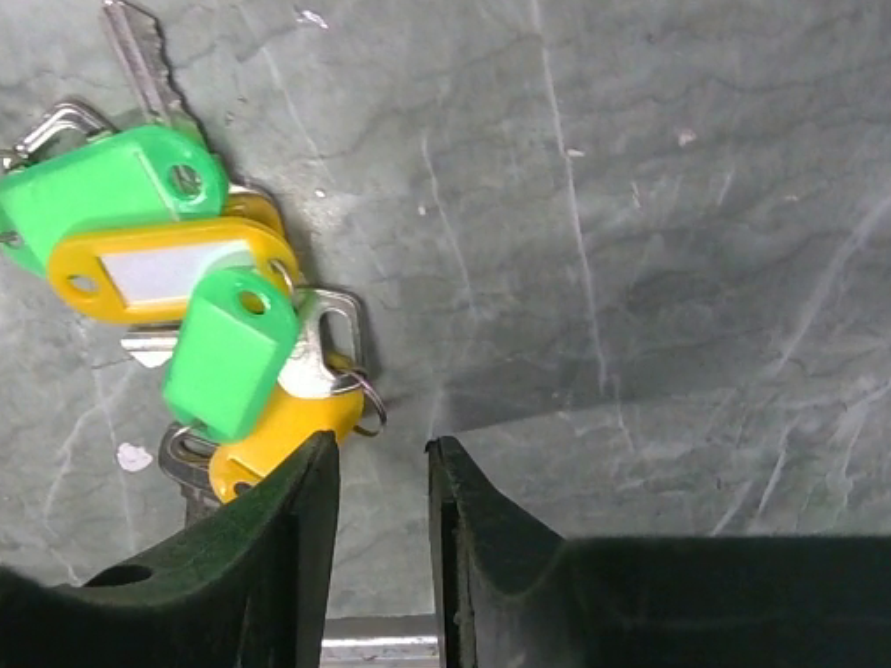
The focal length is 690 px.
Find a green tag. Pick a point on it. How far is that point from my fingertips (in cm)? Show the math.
Where the fingertips would meet: pixel (395, 442), depth ≈ 14.9 cm
Green tag: pixel (144, 174), depth ≈ 12.1 cm
Forward = object depth - fingertip depth = 12.1 - 14.9 = -2.8 cm
Right of the fingertips ≈ -4.4 cm
Down from the fingertips ≈ -5.0 cm
Total distance = √(forward² + right² + down²) = √((-2.8)² + (-4.4)² + (-5.0)²) = 7.2 cm
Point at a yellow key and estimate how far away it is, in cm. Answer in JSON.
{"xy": [289, 421], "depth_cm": 15.3}
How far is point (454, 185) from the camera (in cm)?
12.4
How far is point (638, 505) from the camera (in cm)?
16.8
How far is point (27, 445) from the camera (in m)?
0.18
